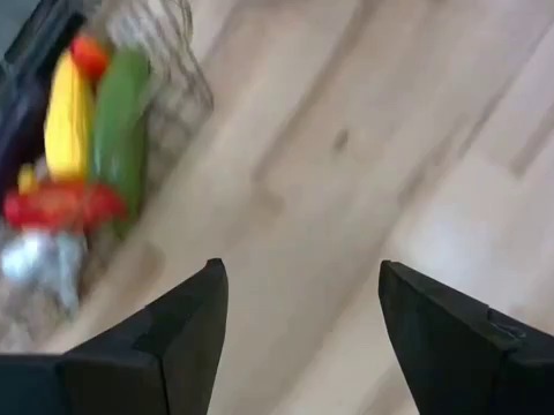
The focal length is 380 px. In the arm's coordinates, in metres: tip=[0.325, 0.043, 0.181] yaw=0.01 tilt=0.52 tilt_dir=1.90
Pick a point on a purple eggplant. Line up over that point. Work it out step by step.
Purple eggplant: pixel (6, 151)
Going straight down, the gripper lands at: (328, 268)
Gap right in the picture ≈ -0.270 m
Gap up in the picture ≈ 0.101 m
Picture right, in the arm's axes = (cos(yaw), sin(yaw)) = (cos(0.01), sin(0.01)) = (1.000, 0.010)
Picture up, in the arm's axes = (-sin(yaw), cos(yaw)) = (-0.010, 1.000)
Move = gap right × picture right + gap up × picture up = -0.270 × (1.000, 0.010) + 0.101 × (-0.010, 1.000) = (-0.271, 0.098) m
New position = tip + move = (0.325, 0.043) + (-0.271, 0.098) = (0.054, 0.141) m
Distance to move = √((-0.271)² + 0.098²) = 0.288 m
Lined up before the move (within 0.02 m)? 0.288 ≥ 0.02, so no
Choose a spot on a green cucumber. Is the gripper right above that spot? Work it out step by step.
Green cucumber: pixel (119, 120)
Going straight down, the gripper lands at: (328, 268)
Gap right in the picture ≈ -0.160 m
Gap up in the picture ≈ 0.118 m
Picture right, in the arm's axes = (cos(yaw), sin(yaw)) = (cos(0.01), sin(0.01)) = (1.000, 0.010)
Picture up, in the arm's axes = (-sin(yaw), cos(yaw)) = (-0.010, 1.000)
Move = gap right × picture right + gap up × picture up = -0.160 × (1.000, 0.010) + 0.118 × (-0.010, 1.000) = (-0.161, 0.116) m
New position = tip + move = (0.325, 0.043) + (-0.161, 0.116) = (0.164, 0.159) m
Distance to move = √((-0.161)² + 0.116²) = 0.198 m
Lined up (within 0.02 m)? 0.198 ≥ 0.02, so no
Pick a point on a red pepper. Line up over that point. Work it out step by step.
Red pepper: pixel (61, 208)
Going straight down, the gripper lands at: (328, 268)
Gap right in the picture ≈ -0.190 m
Gap up in the picture ≈ 0.045 m
Picture right, in the arm's axes = (cos(yaw), sin(yaw)) = (cos(0.01), sin(0.01)) = (1.000, 0.010)
Picture up, in the arm's axes = (-sin(yaw), cos(yaw)) = (-0.010, 1.000)
Move = gap right × picture right + gap up × picture up = -0.190 × (1.000, 0.010) + 0.045 × (-0.010, 1.000) = (-0.190, 0.043) m
New position = tip + move = (0.325, 0.043) + (-0.190, 0.043) = (0.135, 0.086) m
Distance to move = √((-0.190)² + 0.043²) = 0.195 m
Lined up before the move (within 0.02 m)? 0.195 ≥ 0.02, so no
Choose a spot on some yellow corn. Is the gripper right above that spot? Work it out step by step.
Yellow corn: pixel (67, 115)
Going straight down, the gripper lands at: (328, 268)
Gap right in the picture ≈ -0.210 m
Gap up in the picture ≈ 0.126 m
Picture right, in the arm's axes = (cos(yaw), sin(yaw)) = (cos(0.01), sin(0.01)) = (1.000, 0.010)
Picture up, in the arm's axes = (-sin(yaw), cos(yaw)) = (-0.010, 1.000)
Move = gap right × picture right + gap up × picture up = -0.210 × (1.000, 0.010) + 0.126 × (-0.010, 1.000) = (-0.211, 0.124) m
New position = tip + move = (0.325, 0.043) + (-0.211, 0.124) = (0.114, 0.167) m
Distance to move = √((-0.211)² + 0.124²) = 0.245 m
Lined up (within 0.02 m)? 0.245 ≥ 0.02, so no
